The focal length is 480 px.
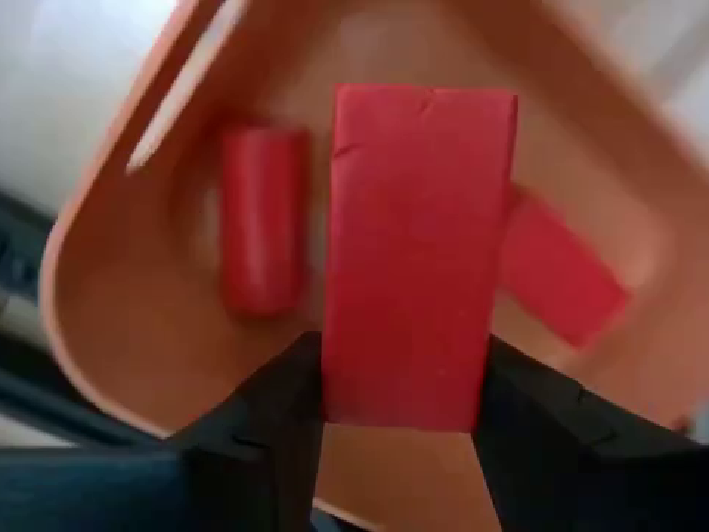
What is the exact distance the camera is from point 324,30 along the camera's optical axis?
0.16 m

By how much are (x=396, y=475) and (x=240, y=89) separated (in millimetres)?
139

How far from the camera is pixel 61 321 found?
0.10 metres

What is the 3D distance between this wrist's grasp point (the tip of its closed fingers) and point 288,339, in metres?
0.08

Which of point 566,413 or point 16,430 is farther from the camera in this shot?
point 16,430

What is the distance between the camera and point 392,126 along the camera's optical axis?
7.5cm

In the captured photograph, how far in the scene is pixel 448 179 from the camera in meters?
0.08

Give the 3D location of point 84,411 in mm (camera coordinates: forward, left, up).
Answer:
(177, 102, -55)

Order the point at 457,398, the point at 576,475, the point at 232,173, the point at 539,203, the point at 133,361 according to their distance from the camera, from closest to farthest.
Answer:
the point at 576,475, the point at 457,398, the point at 133,361, the point at 232,173, the point at 539,203

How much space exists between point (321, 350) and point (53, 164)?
0.13 metres

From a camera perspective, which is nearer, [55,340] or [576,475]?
[576,475]

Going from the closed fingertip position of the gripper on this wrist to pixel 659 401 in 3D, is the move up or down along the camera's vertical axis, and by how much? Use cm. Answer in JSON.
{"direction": "down", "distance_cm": 3.1}

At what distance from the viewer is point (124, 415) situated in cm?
11.3

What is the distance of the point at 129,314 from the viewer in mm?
132

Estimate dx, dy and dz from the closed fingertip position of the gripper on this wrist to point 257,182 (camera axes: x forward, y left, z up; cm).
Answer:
(3.8, 3.8, 4.6)

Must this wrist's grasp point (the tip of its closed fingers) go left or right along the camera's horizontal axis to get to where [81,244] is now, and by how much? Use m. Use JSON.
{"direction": "left", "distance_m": 0.069}

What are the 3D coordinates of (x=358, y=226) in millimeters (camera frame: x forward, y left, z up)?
(79, -1, 6)

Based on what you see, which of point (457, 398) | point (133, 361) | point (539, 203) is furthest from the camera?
point (539, 203)

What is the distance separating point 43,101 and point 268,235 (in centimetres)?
8.7

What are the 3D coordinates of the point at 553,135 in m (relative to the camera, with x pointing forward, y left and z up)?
(0.181, -0.075, 0.049)

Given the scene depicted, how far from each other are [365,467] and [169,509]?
0.422 feet

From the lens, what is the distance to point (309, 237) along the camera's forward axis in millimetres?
175

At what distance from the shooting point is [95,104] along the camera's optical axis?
6.20 inches

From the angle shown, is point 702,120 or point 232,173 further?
point 702,120

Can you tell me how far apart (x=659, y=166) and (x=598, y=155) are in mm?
25

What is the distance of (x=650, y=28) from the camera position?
176 mm

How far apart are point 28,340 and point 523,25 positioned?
201mm
